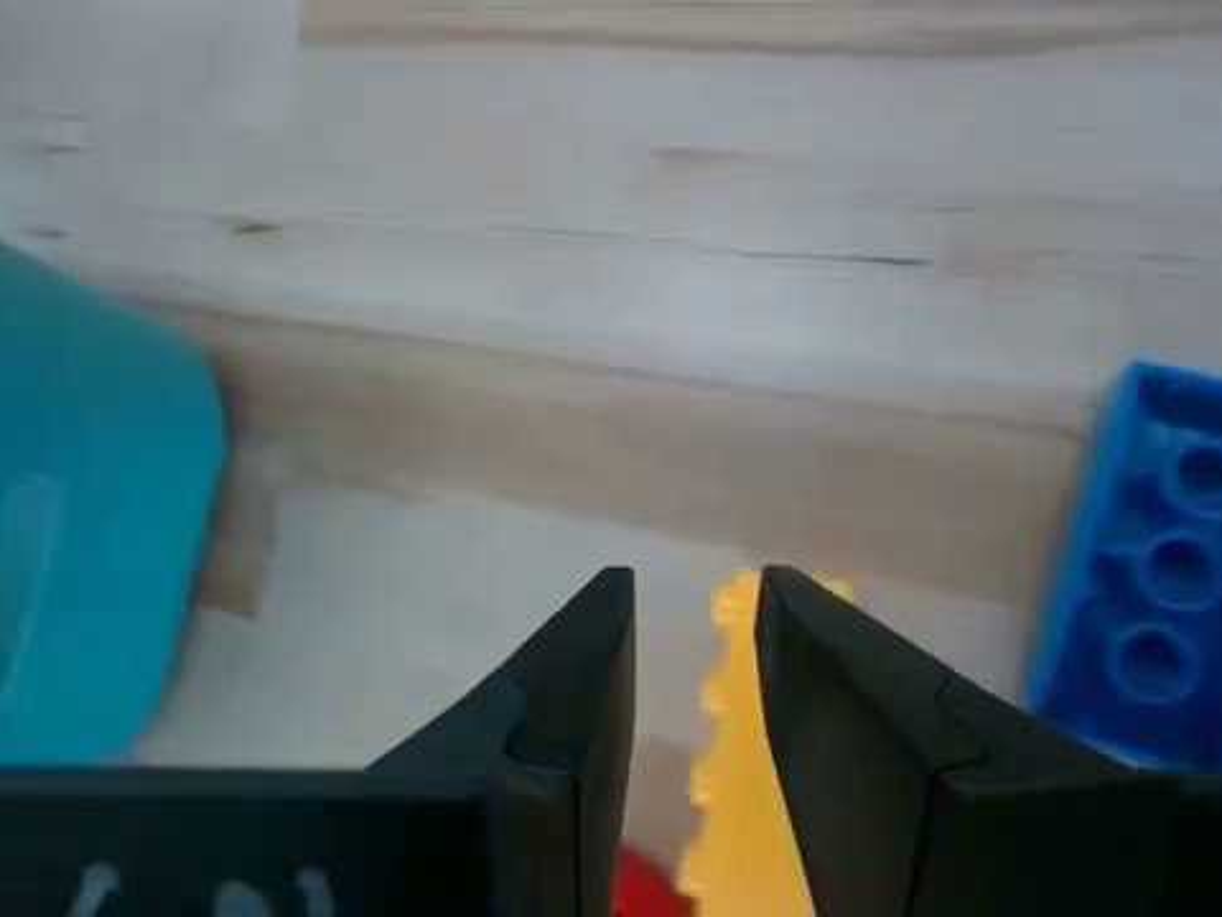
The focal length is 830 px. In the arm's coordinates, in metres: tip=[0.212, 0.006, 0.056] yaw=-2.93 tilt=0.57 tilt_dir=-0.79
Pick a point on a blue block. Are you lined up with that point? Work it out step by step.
Blue block: at (1192, 574)
Where the gripper would land: (778, 585)
Gap right in the image ≈ 0.073 m
Gap up in the image ≈ 0.003 m
Image right, in the arm's axes = (cos(yaw), sin(yaw)) = (cos(-2.93), sin(-2.93)) = (-0.978, -0.210)
Image up, in the arm's axes = (-sin(yaw), cos(yaw)) = (0.210, -0.978)
Move = gap right * image right + gap up * image up = 0.073 * (-0.978, -0.210) + 0.003 * (0.210, -0.978) = (-0.071, -0.018) m
Target = tip + move = (0.212, 0.006) + (-0.071, -0.018) = (0.141, -0.012) m
Length of the move = sqrt((-0.071)^2 + (-0.018)^2) = 0.073 m
Lined up (within 0.02 m)? 0.073 >= 0.02, so no
